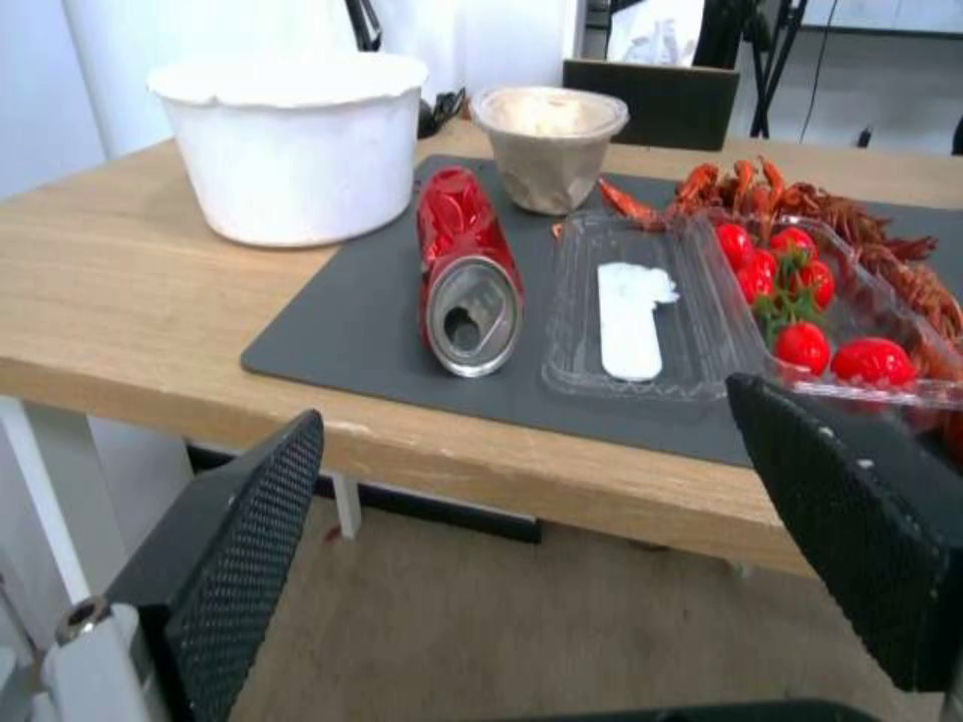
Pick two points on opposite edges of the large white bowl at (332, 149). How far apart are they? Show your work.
Physical size: about 18.4 cm
Edge pixels: (183, 157), (414, 145)
Size in the image = sqrt((414 - 183)^2 + (157 - 145)^2) = 231 px
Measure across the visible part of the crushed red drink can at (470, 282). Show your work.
Physical size: about 13.1 cm
Edge pixels: (467, 169), (473, 376)
Size in the image = sqrt((473 - 467)^2 + (376 - 169)^2) = 207 px
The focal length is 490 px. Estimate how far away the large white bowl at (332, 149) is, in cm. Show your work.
Distance = focal length * physical size / size in the image = 490 * 18.4 / 231 = 39.0 cm
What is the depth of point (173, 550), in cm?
7.6
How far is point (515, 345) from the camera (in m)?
0.306
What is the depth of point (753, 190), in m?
0.421
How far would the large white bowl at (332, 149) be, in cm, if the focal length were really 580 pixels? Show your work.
Distance = focal length * physical size / size in the image = 580 * 18.4 / 231 = 46.2 cm
